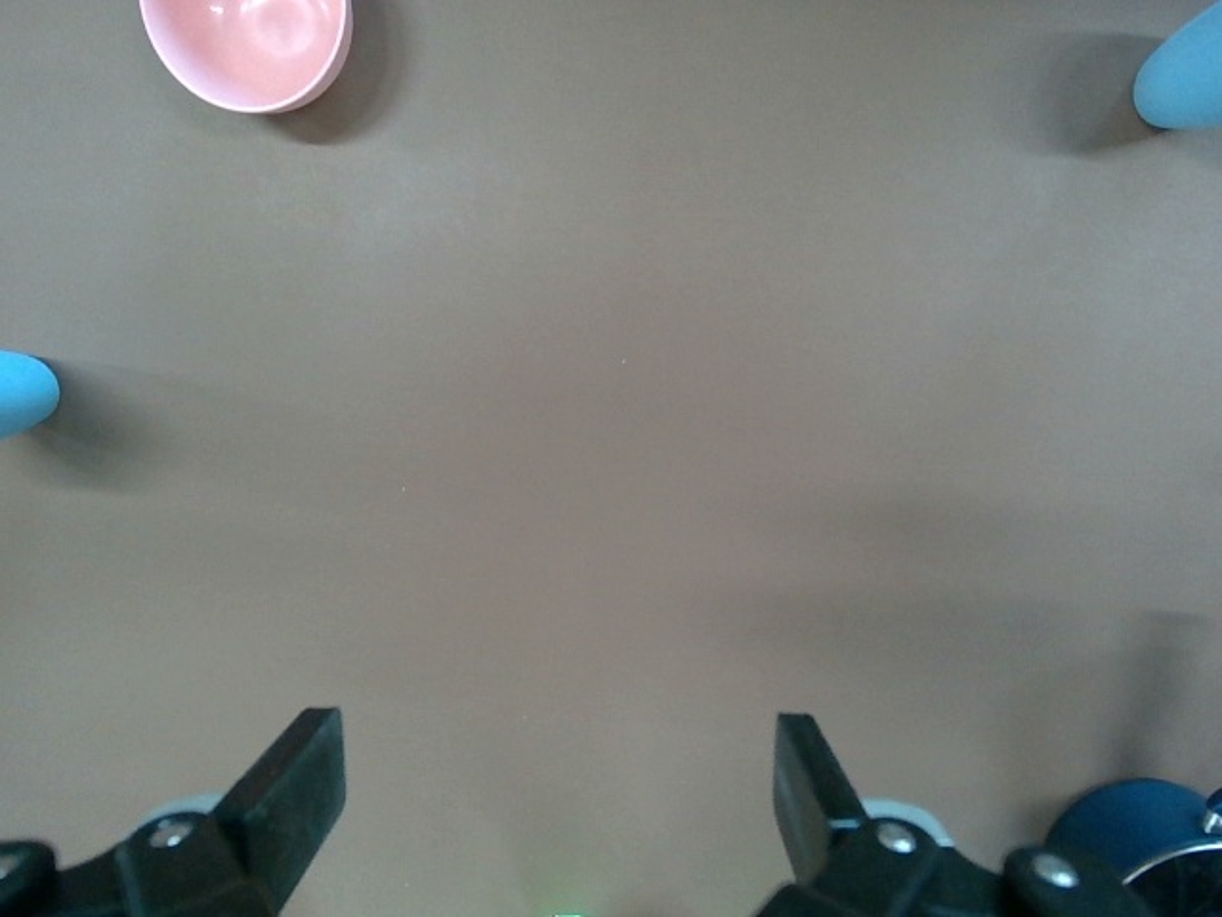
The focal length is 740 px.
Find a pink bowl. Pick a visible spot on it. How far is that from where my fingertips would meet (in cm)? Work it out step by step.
Where the fingertips would meet: pixel (567, 730), depth ≈ 16.4 cm
Pink bowl: pixel (249, 56), depth ≈ 51.7 cm
Ahead = object depth - fingertip depth = 51.7 - 16.4 = 35.3 cm
Right of the fingertips ≈ -24.8 cm
Down from the fingertips ≈ -34.6 cm
Total distance = √(ahead² + right² + down²) = √(35.3² + (-24.8)² + (-34.6)²) = 55.3 cm
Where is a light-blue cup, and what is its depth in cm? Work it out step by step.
Location: (27, 381)
Opposite edges: (29, 356), (29, 426)
Span in pixels = 426 - 356 = 70 px
Actual span ≈ 5.6 cm
Distance from the camera = focal length · actual span / span in pixels = 740 · 5.6 / 70 = 59.2 cm
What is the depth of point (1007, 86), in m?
0.512
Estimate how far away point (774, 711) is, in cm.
62.0
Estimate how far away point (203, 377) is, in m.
0.581
